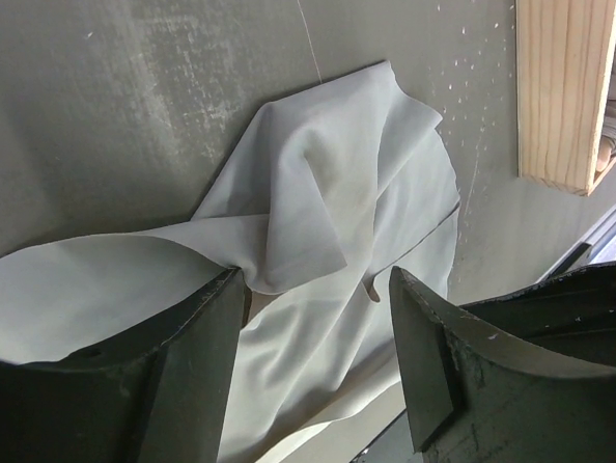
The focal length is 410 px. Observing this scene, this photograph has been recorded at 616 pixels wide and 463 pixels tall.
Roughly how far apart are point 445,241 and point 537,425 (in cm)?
22.0

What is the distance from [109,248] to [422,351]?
99mm

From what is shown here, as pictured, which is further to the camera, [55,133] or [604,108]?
[604,108]

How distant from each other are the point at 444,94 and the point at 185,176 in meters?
0.146

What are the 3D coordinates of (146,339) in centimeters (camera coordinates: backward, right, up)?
(-8.4, -3.3, -2.2)

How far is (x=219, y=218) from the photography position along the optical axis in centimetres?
14.8

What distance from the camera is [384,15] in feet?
0.543

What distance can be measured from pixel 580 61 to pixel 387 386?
0.219 metres

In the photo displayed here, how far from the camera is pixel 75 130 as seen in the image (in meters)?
0.111

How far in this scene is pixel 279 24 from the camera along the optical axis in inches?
5.43

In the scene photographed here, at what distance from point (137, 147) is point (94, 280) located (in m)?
0.045

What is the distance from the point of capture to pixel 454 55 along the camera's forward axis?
204 mm

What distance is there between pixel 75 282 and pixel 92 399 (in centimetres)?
8.7

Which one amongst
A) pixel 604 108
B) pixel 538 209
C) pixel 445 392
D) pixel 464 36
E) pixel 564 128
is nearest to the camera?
pixel 445 392

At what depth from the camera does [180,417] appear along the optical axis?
0.085 m

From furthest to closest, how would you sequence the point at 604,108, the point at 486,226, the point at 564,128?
the point at 486,226 → the point at 564,128 → the point at 604,108

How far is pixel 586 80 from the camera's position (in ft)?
0.724

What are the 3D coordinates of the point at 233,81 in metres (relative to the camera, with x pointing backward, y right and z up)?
(-0.135, -0.025, 0.050)

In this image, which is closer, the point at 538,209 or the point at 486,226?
the point at 486,226

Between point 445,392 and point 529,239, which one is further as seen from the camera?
point 529,239

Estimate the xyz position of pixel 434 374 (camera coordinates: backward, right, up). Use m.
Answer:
(-0.092, 0.029, -0.032)

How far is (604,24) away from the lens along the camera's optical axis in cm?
19.6

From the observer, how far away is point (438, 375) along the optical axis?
0.089 metres
